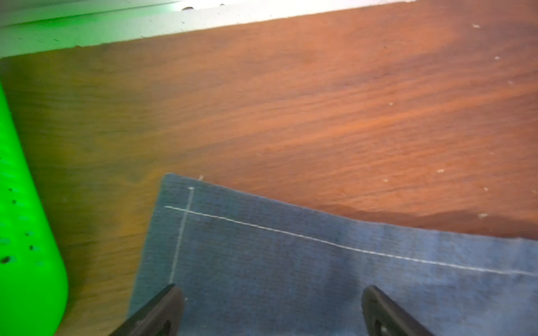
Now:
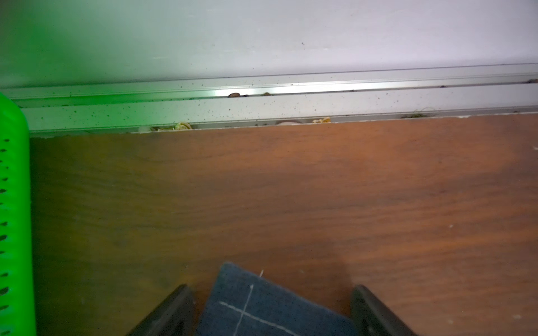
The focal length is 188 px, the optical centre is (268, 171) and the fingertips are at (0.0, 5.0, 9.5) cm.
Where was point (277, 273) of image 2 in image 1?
[237, 158]
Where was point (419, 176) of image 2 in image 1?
[365, 62]
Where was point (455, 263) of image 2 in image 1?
[393, 134]
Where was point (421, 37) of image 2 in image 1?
out of view
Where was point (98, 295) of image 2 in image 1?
[77, 193]
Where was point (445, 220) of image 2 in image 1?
[386, 99]
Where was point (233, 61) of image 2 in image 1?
out of view
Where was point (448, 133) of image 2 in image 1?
[394, 18]
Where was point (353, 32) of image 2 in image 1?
out of view
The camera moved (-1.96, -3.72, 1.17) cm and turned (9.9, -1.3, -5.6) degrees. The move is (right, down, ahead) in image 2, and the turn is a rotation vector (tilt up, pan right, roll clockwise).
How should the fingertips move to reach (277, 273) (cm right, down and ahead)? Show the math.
In image 1: (237, 158)
Lens distortion: small, but non-square pixels can throw off triangulation
Depth ≈ 9.2 cm
Right of the camera ≈ 0.5 cm
Down from the camera ≈ 4.7 cm
Offset = (right, down, depth) - fingertips = (0.5, 4.7, 9.2) - (0.0, 5.0, 9.5) = (0.5, -0.3, -0.3) cm
If I closed now, would that point be between the fingertips? yes
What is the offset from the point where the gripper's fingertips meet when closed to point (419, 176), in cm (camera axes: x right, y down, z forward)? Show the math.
In image 1: (365, 62)
Lens distortion: small, but non-square pixels can throw off triangulation
Depth ≈ 10.7 cm
Right of the camera = (x - centre x) * depth / focal length = (419 - 268) * 10.7 / 188 = 8.6 cm
Down from the camera = (y - centre y) * depth / focal length = (176 - 171) * 10.7 / 188 = 0.3 cm
Offset = (right, down, depth) - fingertips = (8.6, 0.3, 10.7) - (0.0, 5.0, 9.5) = (8.6, -4.7, 1.2) cm
If I closed now, would that point be between the fingertips? no
